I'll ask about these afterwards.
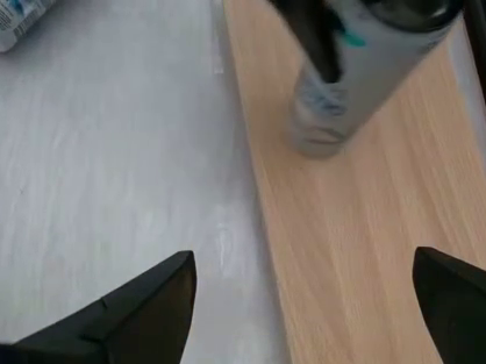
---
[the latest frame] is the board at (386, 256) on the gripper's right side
yes

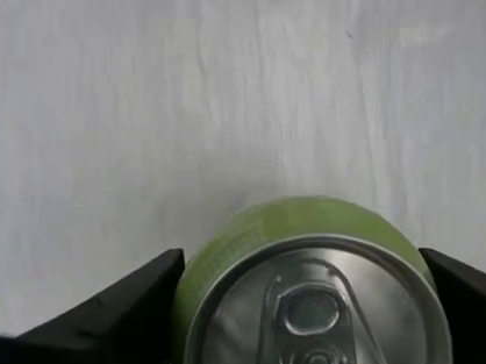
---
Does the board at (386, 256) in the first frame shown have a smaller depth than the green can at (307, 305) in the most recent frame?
no

